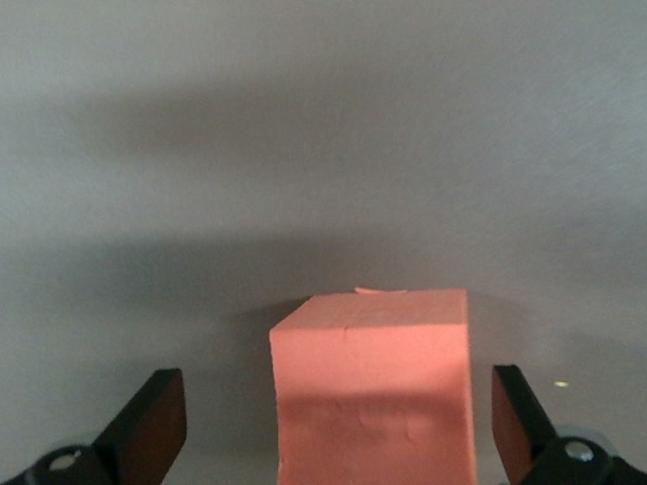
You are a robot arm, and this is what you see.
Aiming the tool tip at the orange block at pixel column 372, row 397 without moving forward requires 1.0 centimetres to the right and 0.3 centimetres down.
